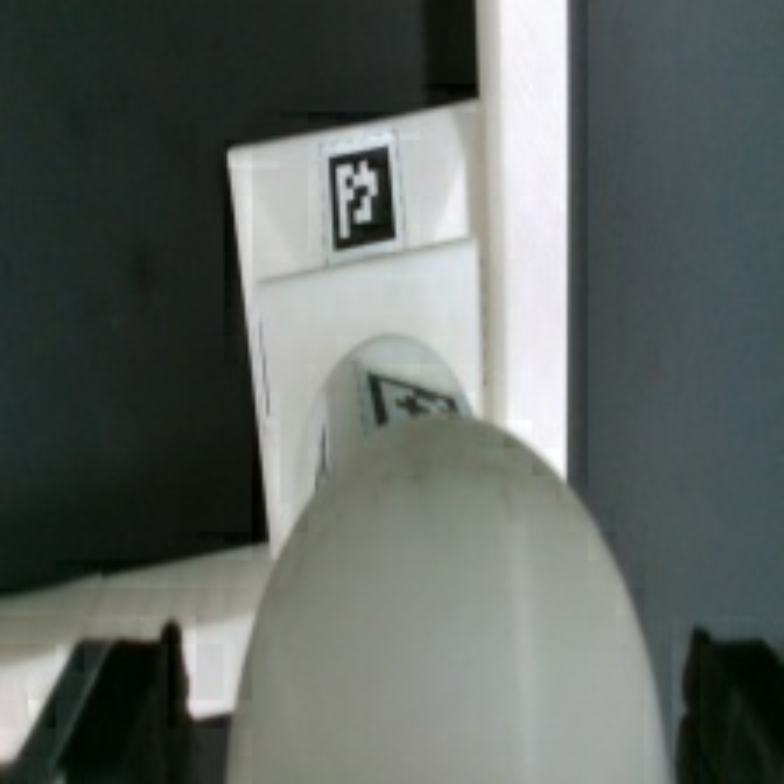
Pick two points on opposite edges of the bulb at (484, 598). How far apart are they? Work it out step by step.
Actual size ≈ 4.7 cm
Endpoints: (264, 598), (628, 598)
Size in the image = 628 - 264 = 364 px
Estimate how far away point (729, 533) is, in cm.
23.3
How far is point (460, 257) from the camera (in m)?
0.139
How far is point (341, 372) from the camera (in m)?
0.122
